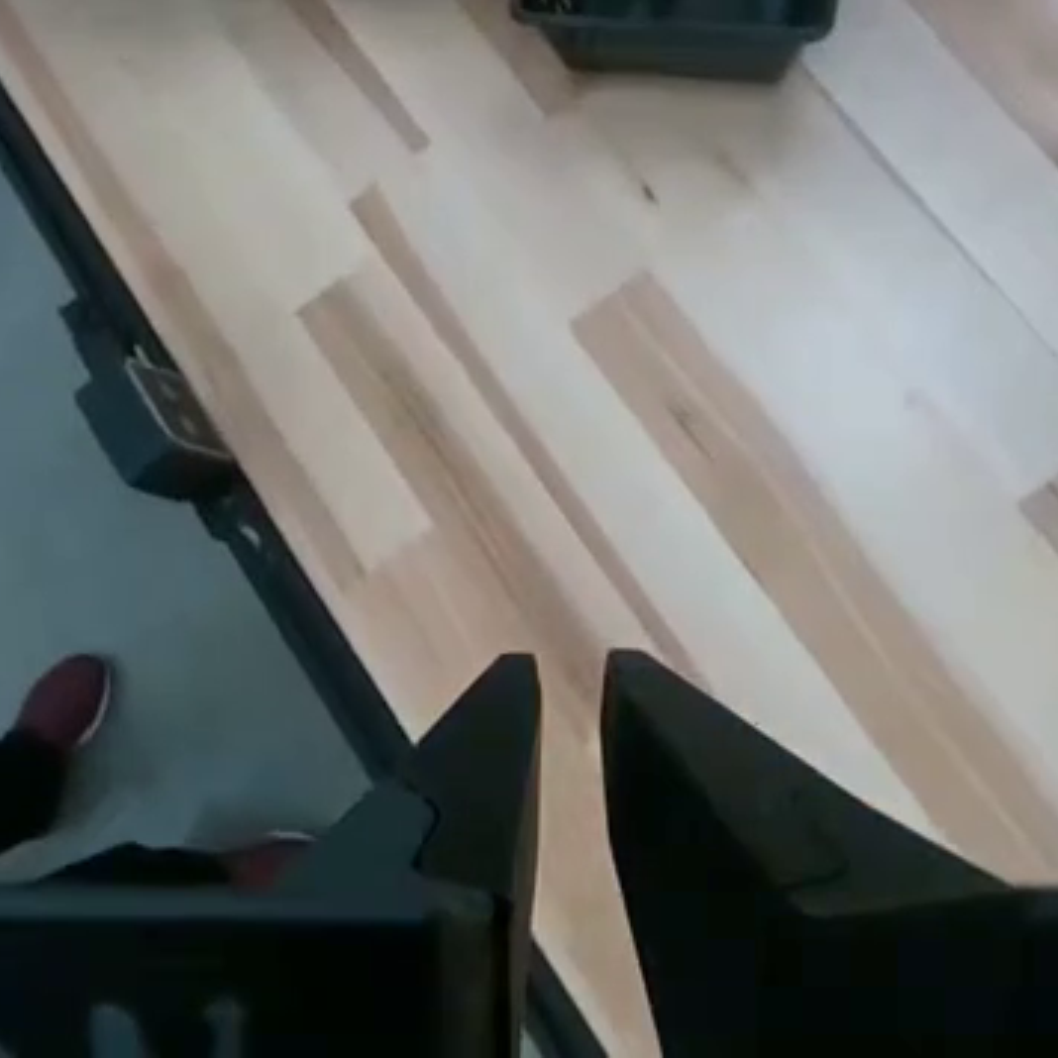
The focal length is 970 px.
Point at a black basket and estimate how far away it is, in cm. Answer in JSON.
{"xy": [723, 34], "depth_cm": 33.3}
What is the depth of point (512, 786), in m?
0.074
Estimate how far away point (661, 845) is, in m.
0.082
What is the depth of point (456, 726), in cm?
8.4
